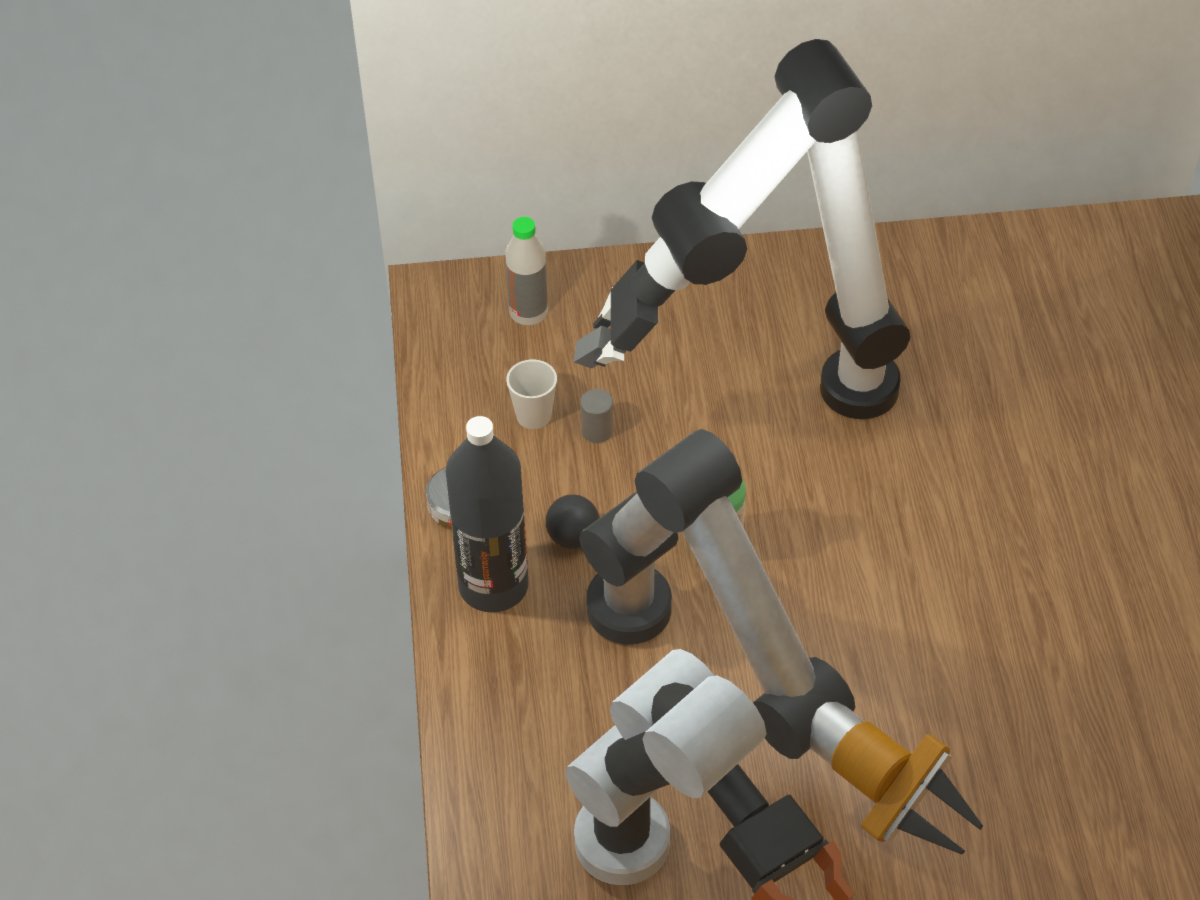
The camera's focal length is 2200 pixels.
The distance between the lens and the block at (591, 346) is 8.6 ft.
The distance from the bottle at (487, 520) to the cylinder at (596, 415) is 1.1 ft.
The bottle at (487, 520) lies at roughly 8.4 ft from the camera.
Measured from the camera, the spot at (653, 722) is 7.3 ft away.
The cylinder at (596, 415) sits 9.3 ft from the camera.
